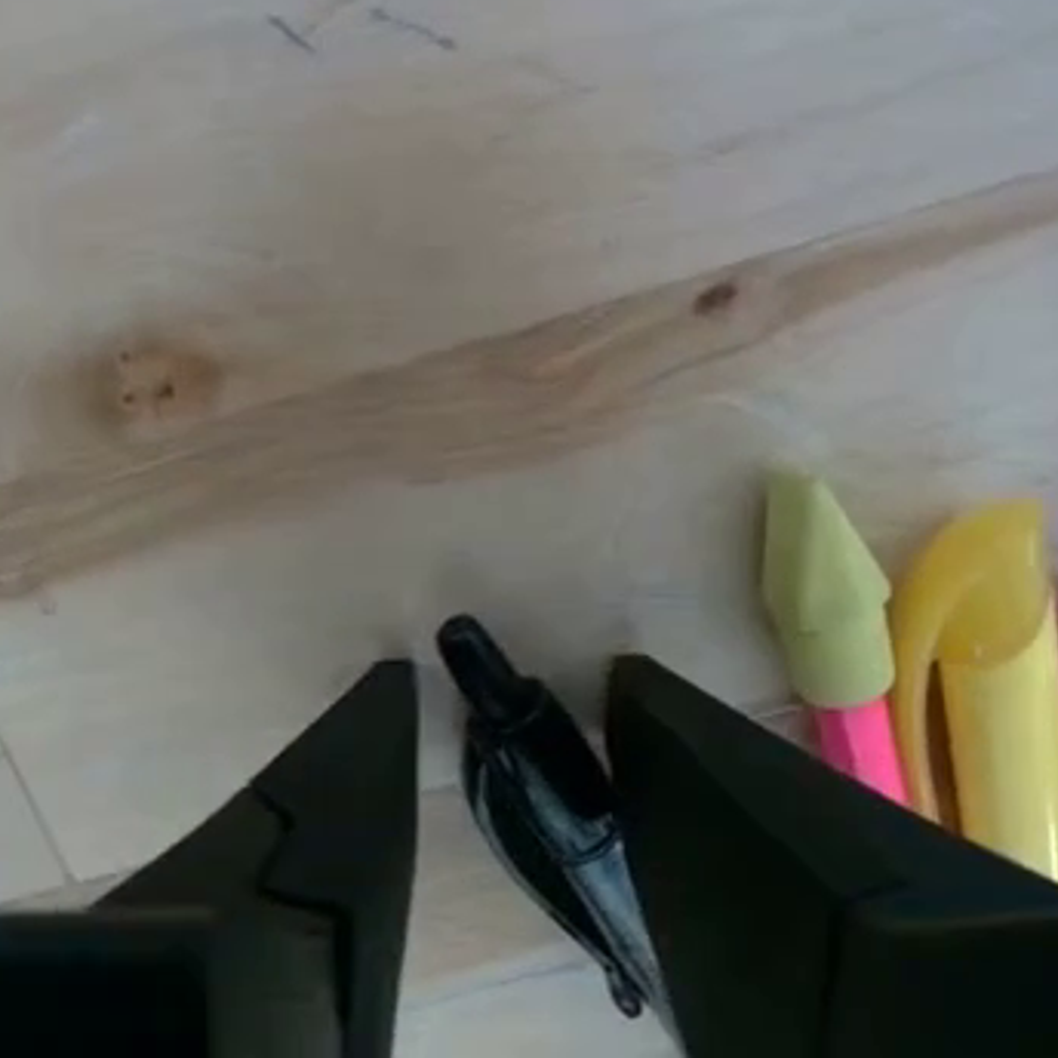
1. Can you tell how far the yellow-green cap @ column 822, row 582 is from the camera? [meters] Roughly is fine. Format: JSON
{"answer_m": 0.11}
